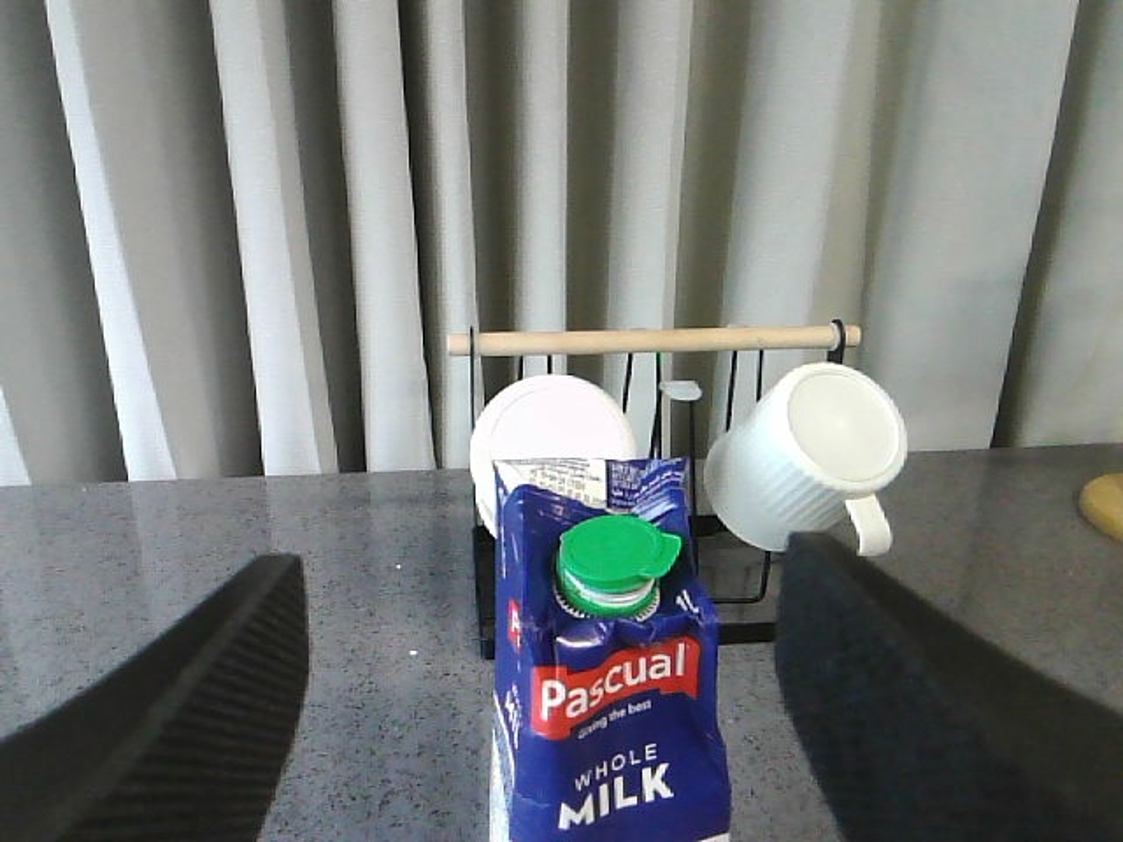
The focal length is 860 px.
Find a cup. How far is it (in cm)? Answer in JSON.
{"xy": [820, 442], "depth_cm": 44.0}
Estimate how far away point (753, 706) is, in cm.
46.3
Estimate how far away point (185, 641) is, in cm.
8.5
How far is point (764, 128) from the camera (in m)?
0.656
